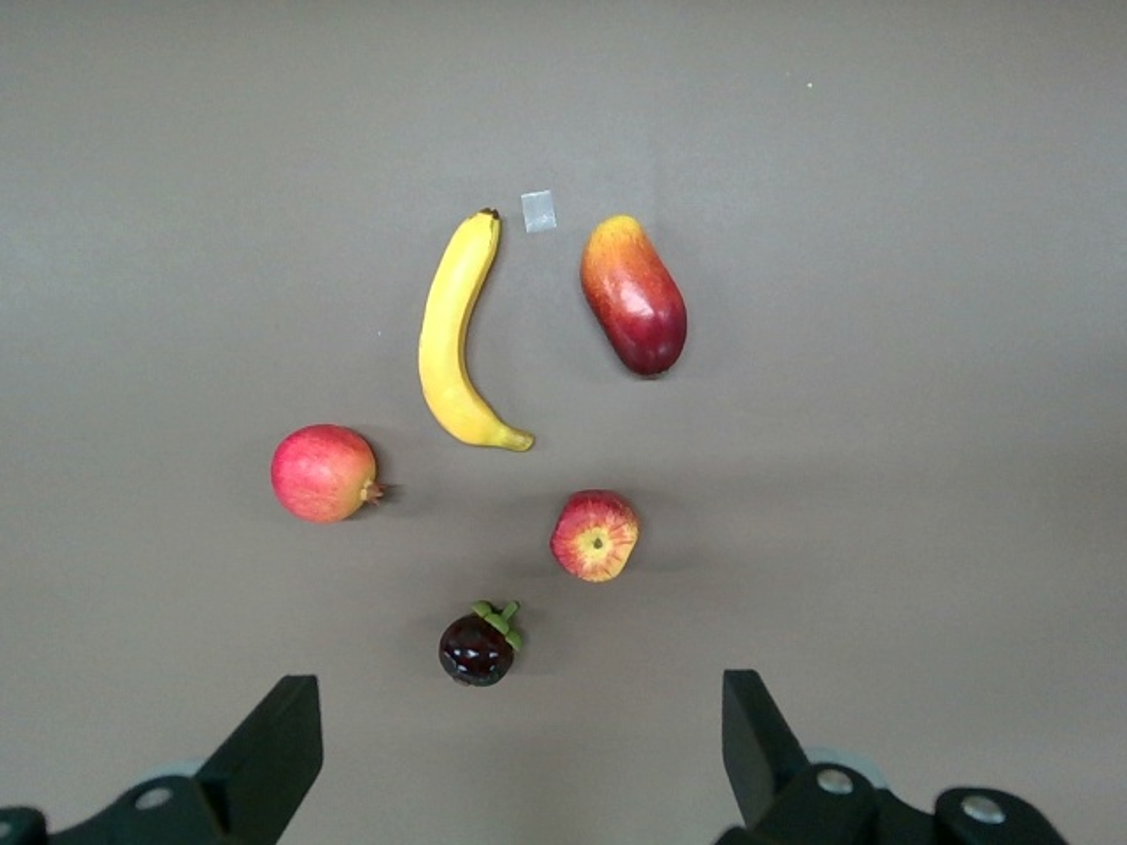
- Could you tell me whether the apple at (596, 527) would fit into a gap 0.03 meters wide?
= Nope.
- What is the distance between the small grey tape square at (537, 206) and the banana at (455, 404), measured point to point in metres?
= 0.169
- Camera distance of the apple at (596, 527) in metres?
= 0.514
